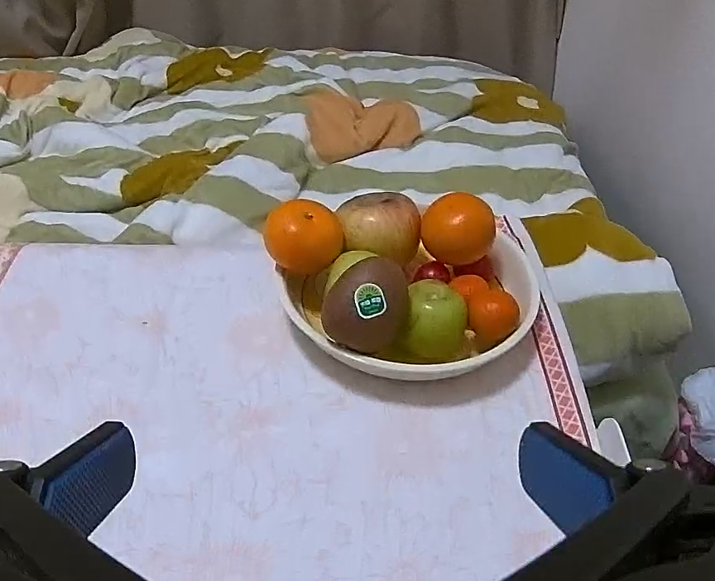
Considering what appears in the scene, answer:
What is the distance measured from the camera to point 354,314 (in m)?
0.38

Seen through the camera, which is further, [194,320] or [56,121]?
[56,121]

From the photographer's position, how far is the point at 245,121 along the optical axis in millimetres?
1080

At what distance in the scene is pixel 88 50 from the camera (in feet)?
4.74

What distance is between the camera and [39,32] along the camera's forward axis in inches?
53.23

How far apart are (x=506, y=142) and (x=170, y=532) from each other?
91.9 cm

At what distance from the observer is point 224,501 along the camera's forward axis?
1.150ft

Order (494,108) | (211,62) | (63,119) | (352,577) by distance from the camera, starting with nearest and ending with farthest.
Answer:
(352,577)
(63,119)
(494,108)
(211,62)

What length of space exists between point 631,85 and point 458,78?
38.6 centimetres

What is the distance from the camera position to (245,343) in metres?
0.45

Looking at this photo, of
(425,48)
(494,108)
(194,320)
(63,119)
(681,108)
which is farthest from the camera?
(425,48)

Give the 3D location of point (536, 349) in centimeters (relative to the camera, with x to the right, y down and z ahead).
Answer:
(13.6, 4.5, 45.5)

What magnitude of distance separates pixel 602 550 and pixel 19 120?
1.23 meters

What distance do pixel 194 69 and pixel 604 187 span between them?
0.93 m

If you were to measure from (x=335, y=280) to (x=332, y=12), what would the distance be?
1.28 meters

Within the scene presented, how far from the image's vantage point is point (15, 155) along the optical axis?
1.00 metres

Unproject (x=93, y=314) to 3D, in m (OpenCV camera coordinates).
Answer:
(-0.210, 0.019, 0.464)

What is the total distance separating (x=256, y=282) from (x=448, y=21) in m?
1.30

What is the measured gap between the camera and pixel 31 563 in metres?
0.06

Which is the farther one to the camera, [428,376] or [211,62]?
[211,62]

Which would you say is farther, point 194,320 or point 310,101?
point 310,101

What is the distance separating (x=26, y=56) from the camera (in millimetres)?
1368

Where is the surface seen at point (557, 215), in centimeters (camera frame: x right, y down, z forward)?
(25.5, -9.4, 75.7)
